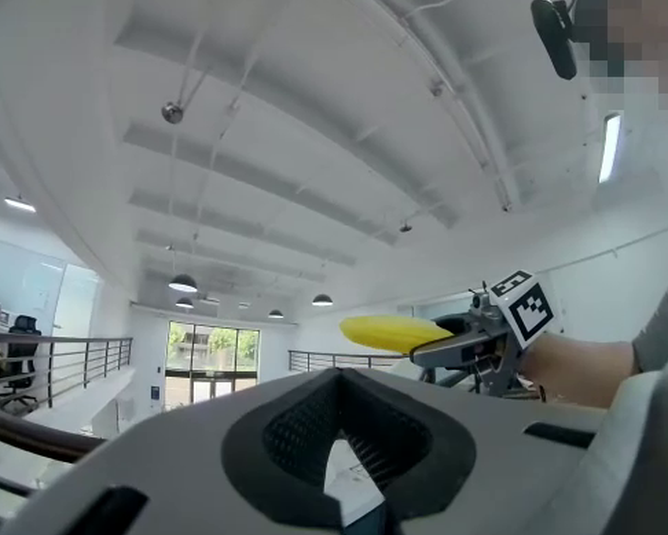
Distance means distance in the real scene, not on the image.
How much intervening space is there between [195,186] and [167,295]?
170.42 inches

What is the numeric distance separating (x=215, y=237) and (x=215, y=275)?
6.329 feet

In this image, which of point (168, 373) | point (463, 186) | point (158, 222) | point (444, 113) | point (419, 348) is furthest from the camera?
point (168, 373)

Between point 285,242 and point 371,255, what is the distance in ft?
7.683

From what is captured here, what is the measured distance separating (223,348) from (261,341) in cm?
137.4

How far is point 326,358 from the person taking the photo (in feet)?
19.131

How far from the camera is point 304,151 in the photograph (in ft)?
8.664

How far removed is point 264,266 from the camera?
557.2 cm

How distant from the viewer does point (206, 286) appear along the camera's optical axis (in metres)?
5.832

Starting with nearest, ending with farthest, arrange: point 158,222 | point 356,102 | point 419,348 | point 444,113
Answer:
point 419,348 < point 444,113 < point 356,102 < point 158,222

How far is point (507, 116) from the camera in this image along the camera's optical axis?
5.299ft

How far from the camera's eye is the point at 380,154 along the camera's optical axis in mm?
2648

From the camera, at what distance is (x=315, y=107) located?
2.008m

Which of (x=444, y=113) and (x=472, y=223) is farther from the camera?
(x=472, y=223)

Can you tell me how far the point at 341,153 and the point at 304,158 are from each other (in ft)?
2.085

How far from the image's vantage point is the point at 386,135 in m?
2.331

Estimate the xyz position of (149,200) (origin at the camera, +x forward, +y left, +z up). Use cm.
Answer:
(308.4, 350.6, 127.7)

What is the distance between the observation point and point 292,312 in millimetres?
6989

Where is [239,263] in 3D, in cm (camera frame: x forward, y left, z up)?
(526.6, 251.1, 11.0)

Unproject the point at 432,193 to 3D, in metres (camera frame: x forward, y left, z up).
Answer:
(3.303, -1.711, 1.301)

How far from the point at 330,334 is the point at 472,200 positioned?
16.343ft

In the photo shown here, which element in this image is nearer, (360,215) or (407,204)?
(407,204)

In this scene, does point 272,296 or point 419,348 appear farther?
point 272,296
